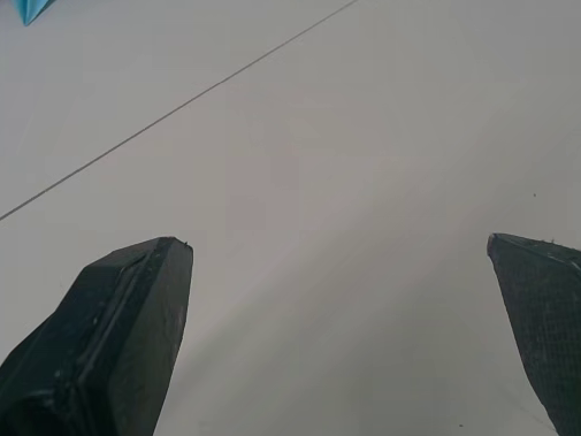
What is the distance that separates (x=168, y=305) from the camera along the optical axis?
82 mm

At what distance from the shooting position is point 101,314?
63 millimetres

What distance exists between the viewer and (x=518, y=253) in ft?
0.289

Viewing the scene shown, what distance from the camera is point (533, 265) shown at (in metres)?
0.082

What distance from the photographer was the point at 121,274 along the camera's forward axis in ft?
0.237

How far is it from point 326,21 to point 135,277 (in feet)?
1.043

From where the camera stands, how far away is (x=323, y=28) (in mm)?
337

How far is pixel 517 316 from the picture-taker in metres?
0.089

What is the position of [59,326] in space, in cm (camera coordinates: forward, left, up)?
(6.2, 3.1, -1.5)

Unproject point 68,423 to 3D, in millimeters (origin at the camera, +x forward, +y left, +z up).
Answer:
(56, 27, -25)

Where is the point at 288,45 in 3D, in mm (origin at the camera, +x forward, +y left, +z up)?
(329, 2, 126)

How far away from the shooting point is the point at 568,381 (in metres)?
0.071

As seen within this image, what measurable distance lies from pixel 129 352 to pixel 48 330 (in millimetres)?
11

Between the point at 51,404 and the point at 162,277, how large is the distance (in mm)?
27

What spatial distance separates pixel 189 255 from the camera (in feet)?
0.326
